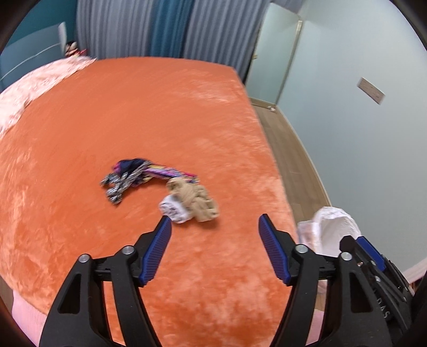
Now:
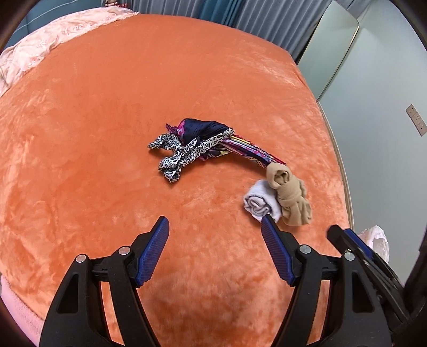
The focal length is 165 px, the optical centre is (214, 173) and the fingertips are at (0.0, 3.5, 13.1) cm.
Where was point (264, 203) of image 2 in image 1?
[171, 207]
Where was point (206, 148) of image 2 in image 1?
[133, 178]
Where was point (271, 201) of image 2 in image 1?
[176, 205]
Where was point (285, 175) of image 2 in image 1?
[177, 184]
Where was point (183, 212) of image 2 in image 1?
[124, 222]
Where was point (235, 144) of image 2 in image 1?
[152, 171]
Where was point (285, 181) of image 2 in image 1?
[178, 188]
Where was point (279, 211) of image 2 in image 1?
[185, 211]
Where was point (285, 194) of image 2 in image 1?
[181, 198]
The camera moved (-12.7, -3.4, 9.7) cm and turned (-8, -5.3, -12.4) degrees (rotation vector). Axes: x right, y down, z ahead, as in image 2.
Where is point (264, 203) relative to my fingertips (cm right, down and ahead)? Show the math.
Same point in image 1: (171, 207)
Lens distortion: too large to triangulate
Depth ≈ 21.2 cm
Right of the camera ≈ 6.8 cm
Down from the camera ≈ 4.1 cm
Offset = (right, down, depth) - fingertips = (6.8, 4.1, 21.2) - (0.0, 3.5, 13.1) = (6.8, 0.6, 8.1) cm
Between the fingers? no
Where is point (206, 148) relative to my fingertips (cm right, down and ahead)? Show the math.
Same point in image 1: (133, 178)
Lens distortion: too large to triangulate
Depth ≈ 24.4 cm
Right of the camera = (x - centre x) * depth / focal length = (206 - 214) * 24.4 / 165 = -1.2 cm
Down from the camera = (y - centre y) * depth / focal length = (148 - 173) * 24.4 / 165 = -3.7 cm
Offset = (right, down, depth) - fingertips = (-1.2, -3.7, 24.4) - (0.0, 3.5, 13.1) = (-1.2, -7.2, 11.3) cm
Between the fingers? no
